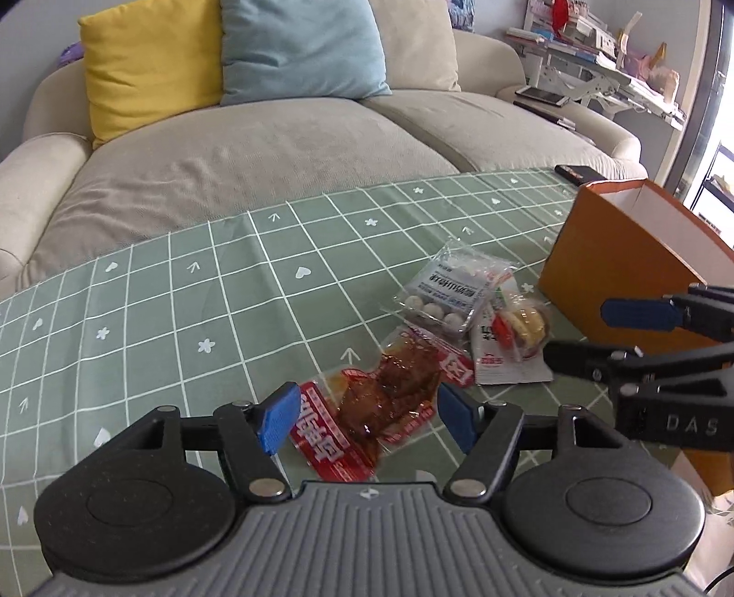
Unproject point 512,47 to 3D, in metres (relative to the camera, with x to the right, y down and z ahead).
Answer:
(0.665, -1.193, 1.139)

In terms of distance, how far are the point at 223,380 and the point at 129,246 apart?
224mm

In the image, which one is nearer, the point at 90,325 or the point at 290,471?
the point at 290,471

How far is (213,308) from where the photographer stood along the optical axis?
257 millimetres

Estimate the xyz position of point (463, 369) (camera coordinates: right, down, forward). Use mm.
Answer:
(67, 44, 231)

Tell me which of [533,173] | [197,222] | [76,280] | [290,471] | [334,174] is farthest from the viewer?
[533,173]

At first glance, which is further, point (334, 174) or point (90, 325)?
point (334, 174)

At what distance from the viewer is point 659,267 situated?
183mm

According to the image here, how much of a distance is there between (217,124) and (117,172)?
0.226 m

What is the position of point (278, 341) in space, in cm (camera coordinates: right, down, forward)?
(-6.4, 2.5, 24.0)

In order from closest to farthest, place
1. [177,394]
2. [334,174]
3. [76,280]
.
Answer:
[177,394], [76,280], [334,174]

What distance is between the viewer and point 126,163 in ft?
1.479

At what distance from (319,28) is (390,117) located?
1.081 feet

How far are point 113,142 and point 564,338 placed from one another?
0.927 metres

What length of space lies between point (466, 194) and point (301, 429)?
37.4 centimetres

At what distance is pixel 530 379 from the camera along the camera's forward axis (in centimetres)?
22.6

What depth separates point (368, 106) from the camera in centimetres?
76.6

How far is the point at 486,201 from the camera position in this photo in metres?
0.422

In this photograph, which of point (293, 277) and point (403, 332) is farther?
point (293, 277)

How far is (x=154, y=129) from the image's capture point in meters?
0.580

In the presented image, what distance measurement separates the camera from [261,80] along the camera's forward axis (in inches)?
26.13

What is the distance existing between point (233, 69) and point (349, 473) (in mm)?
881

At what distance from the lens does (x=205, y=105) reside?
26.98 inches
